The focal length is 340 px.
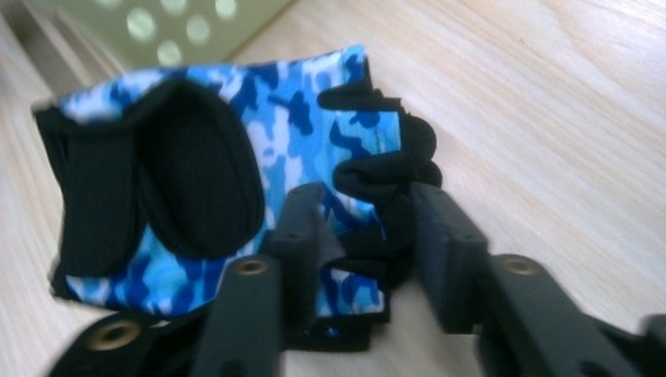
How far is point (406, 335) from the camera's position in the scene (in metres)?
0.104

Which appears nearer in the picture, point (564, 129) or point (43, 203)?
point (564, 129)

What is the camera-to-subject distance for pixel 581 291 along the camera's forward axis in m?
0.097

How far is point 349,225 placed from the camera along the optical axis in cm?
9.4

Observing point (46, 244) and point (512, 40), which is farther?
point (46, 244)

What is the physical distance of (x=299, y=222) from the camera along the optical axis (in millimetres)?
78

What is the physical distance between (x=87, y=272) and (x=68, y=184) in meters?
0.029

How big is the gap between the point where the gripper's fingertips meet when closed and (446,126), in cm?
4.5

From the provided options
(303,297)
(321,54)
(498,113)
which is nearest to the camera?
(303,297)

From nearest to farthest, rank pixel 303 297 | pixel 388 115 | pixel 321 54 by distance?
pixel 303 297 < pixel 388 115 < pixel 321 54

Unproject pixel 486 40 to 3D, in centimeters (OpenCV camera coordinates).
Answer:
(5.9, -5.7, 12.8)

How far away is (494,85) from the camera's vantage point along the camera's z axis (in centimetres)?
12.2

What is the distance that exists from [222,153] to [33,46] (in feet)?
0.552

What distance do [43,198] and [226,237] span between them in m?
0.116

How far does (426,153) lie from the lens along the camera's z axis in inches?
3.84

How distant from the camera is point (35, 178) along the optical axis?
0.524 ft

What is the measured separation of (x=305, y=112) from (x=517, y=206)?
74 mm

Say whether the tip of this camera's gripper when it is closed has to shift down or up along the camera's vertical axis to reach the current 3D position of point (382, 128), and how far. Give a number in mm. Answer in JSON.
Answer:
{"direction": "up", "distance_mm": 25}

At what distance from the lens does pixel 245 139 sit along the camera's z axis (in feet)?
0.374

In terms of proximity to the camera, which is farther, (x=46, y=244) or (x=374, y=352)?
(x=46, y=244)

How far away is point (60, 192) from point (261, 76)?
0.113 meters

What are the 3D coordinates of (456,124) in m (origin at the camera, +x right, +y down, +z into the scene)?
(0.044, -0.023, 0.121)

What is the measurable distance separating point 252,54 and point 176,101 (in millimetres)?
54

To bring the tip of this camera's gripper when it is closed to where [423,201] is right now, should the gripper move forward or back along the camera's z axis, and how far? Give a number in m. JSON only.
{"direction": "back", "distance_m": 0.027}

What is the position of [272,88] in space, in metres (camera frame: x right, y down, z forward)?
(-0.020, -0.035, 0.118)

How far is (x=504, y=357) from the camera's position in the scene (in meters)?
0.062

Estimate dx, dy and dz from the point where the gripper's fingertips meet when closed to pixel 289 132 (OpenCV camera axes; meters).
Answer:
(-0.023, -0.028, 0.004)
